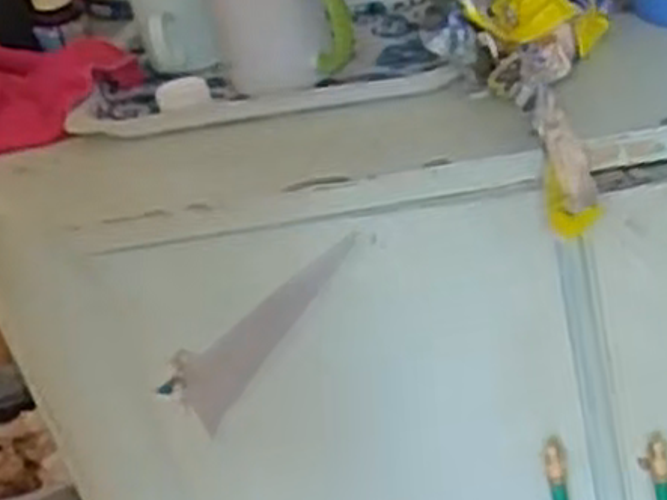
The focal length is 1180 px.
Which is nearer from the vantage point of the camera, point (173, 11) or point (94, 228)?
point (94, 228)

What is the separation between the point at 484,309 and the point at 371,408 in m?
0.115

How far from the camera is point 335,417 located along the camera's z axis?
0.843 metres

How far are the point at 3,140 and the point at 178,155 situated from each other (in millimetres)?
160

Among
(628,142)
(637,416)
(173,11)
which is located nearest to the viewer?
(628,142)

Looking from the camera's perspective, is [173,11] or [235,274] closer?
[235,274]

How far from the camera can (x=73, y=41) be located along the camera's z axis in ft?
3.135

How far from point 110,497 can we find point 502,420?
328mm

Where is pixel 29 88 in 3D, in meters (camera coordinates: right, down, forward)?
(-0.227, -0.122, 0.921)

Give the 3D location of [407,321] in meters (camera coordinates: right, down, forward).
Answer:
(0.050, 0.048, 0.794)

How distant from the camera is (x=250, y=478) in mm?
883

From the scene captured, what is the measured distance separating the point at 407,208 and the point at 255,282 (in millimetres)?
116

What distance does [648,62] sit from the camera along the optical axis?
0.792 meters

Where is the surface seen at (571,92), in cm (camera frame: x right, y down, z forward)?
(16.0, -10.6, 77.8)

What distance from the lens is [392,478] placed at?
2.827ft

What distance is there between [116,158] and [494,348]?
29.7 centimetres

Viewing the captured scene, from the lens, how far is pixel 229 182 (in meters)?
0.775

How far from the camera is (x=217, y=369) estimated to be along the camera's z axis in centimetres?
83.3

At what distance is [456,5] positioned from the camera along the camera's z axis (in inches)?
31.62

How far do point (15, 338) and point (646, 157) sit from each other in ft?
1.561

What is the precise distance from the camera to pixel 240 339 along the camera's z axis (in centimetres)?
81.9

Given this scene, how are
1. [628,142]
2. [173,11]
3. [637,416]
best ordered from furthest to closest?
[173,11], [637,416], [628,142]

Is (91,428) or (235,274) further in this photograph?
(91,428)
